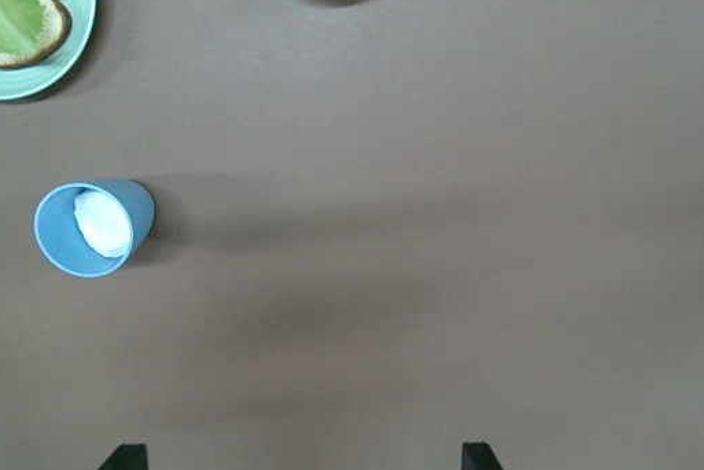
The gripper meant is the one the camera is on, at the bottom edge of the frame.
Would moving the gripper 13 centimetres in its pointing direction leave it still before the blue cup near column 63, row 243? yes
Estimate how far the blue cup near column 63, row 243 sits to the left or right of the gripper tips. left: 23.0 centimetres
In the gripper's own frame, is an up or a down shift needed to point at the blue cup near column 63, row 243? up
